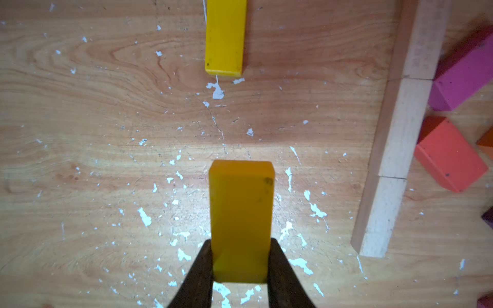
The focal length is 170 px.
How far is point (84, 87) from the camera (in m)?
0.155
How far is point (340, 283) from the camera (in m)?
0.189
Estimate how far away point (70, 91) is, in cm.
15.6
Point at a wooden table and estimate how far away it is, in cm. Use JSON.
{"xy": [80, 133], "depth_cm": 16.3}
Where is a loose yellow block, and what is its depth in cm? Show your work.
Pixel: (225, 37)
Edges: (205, 38), (244, 38)
Apparent size = 244 − 205 = 39 px
Physical size ≈ 3.0 cm
Distance = focal length × physical size / apparent size = 170 × 3.0 / 39 = 13.1 cm
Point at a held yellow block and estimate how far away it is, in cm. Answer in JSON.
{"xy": [241, 213], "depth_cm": 7.6}
